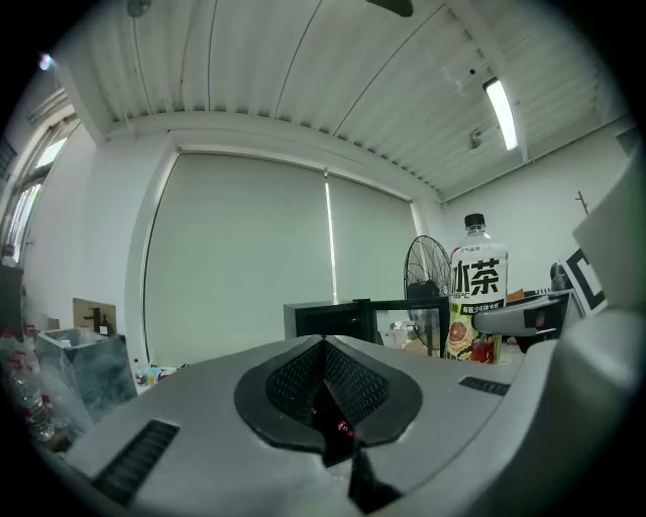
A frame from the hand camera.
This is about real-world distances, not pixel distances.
As the crow flies, pixel <198, 207> to pixel <385, 265> is 2.2 meters.
The distance from the camera to pixel <198, 207> is 1.2 meters.
Checking pixel <385, 265> against pixel <211, 202>, the one with less depth is pixel <211, 202>.
From pixel <211, 202> to pixel <291, 124> it is 1.3 meters.
Of pixel <291, 124> and pixel <409, 142>, the one in front from the camera's view is pixel <291, 124>.
Pixel <314, 247> lies at a distance from pixel <409, 142> of about 2.0 meters.
